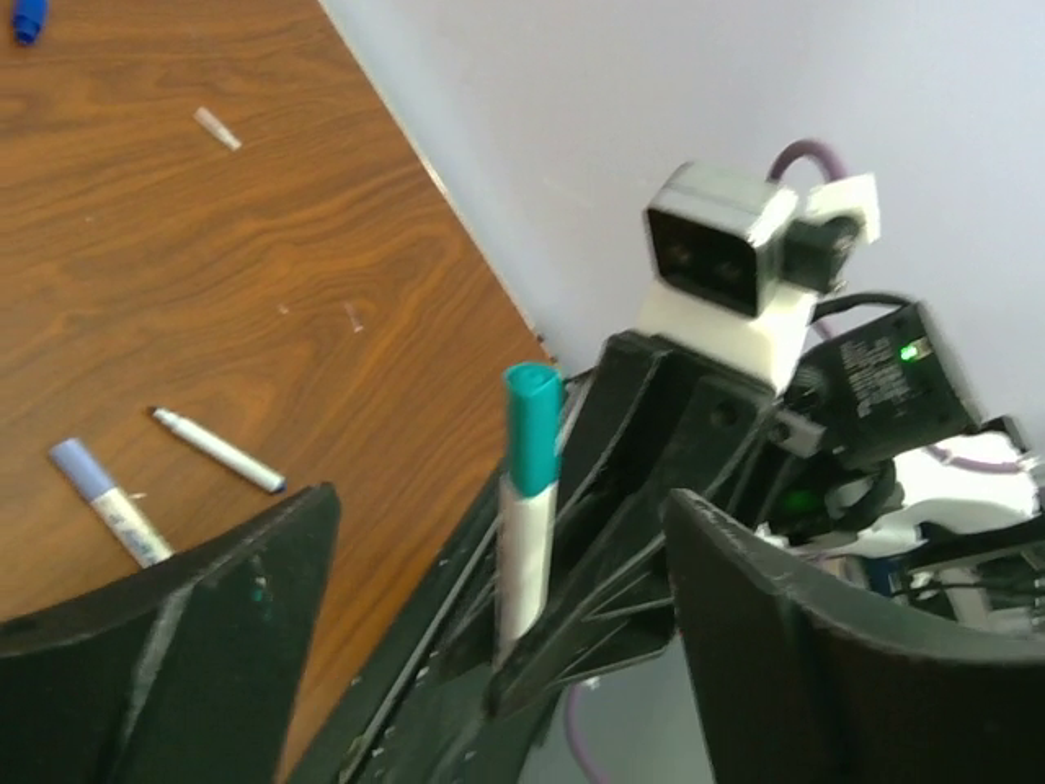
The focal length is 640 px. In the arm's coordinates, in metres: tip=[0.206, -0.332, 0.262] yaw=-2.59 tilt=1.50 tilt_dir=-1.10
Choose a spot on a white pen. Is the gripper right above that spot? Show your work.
White pen: pixel (231, 456)
Going straight down, the gripper lands at: (497, 502)
Error right in the image ~ 0.028 m, ignoring height (the point only appears left of the landing spot because of the viewpoint)
Error up in the image ~ 0.120 m
Image right, in the arm's axes = (cos(yaw), sin(yaw)) = (cos(-2.59), sin(-2.59)) = (-0.852, -0.524)
Image up, in the arm's axes = (-sin(yaw), cos(yaw)) = (0.524, -0.852)
Move = error right * image right + error up * image up = 0.028 * (-0.852, -0.524) + 0.120 * (0.524, -0.852) = (0.039, -0.117) m
Target = tip + move = (0.206, -0.332) + (0.039, -0.117) = (0.245, -0.449) m
Length of the move = sqrt(0.039**2 + (-0.117)**2) = 0.123 m
Lined up (within 0.02 m)? 0.123 >= 0.02, so no
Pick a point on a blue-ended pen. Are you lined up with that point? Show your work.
Blue-ended pen: pixel (528, 482)
Going straight down, the gripper lands at: (497, 502)
Error right in the image ~ 0.003 m
Error up in the image ~ 0.004 m
Image right, in the arm's axes = (cos(yaw), sin(yaw)) = (cos(-2.59), sin(-2.59)) = (-0.852, -0.524)
Image up, in the arm's axes = (-sin(yaw), cos(yaw)) = (0.524, -0.852)
Move = error right * image right + error up * image up = 0.003 * (-0.852, -0.524) + 0.004 * (0.524, -0.852) = (0.000, -0.005) m
Target = tip + move = (0.206, -0.332) + (0.000, -0.005) = (0.206, -0.337) m
Length of the move = sqrt(0.000**2 + (-0.005)**2) = 0.005 m
Lined up (within 0.02 m)? 0.005 < 0.02, so yes
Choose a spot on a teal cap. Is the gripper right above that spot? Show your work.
Teal cap: pixel (534, 384)
Going straight down, the gripper lands at: (497, 502)
Error right in the image ~ -0.014 m, ignoring height (the point only appears right of the landing spot because of the viewpoint)
Error up in the image ~ 0.016 m
Image right, in the arm's axes = (cos(yaw), sin(yaw)) = (cos(-2.59), sin(-2.59)) = (-0.852, -0.524)
Image up, in the arm's axes = (-sin(yaw), cos(yaw)) = (0.524, -0.852)
Move = error right * image right + error up * image up = -0.014 * (-0.852, -0.524) + 0.016 * (0.524, -0.852) = (0.020, -0.006) m
Target = tip + move = (0.206, -0.332) + (0.020, -0.006) = (0.226, -0.338) m
Length of the move = sqrt(0.020**2 + (-0.006)**2) = 0.021 m
Lined up (within 0.02 m)? 0.021 >= 0.02, so no
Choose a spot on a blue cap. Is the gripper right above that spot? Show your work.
Blue cap: pixel (71, 456)
Going straight down, the gripper lands at: (497, 502)
Error right in the image ~ -0.045 m
Error up in the image ~ 0.087 m
Image right, in the arm's axes = (cos(yaw), sin(yaw)) = (cos(-2.59), sin(-2.59)) = (-0.852, -0.524)
Image up, in the arm's axes = (-sin(yaw), cos(yaw)) = (0.524, -0.852)
Move = error right * image right + error up * image up = -0.045 * (-0.852, -0.524) + 0.087 * (0.524, -0.852) = (0.084, -0.051) m
Target = tip + move = (0.206, -0.332) + (0.084, -0.051) = (0.290, -0.383) m
Length of the move = sqrt(0.084**2 + (-0.051)**2) = 0.098 m
Lined up (within 0.02 m)? 0.098 >= 0.02, so no
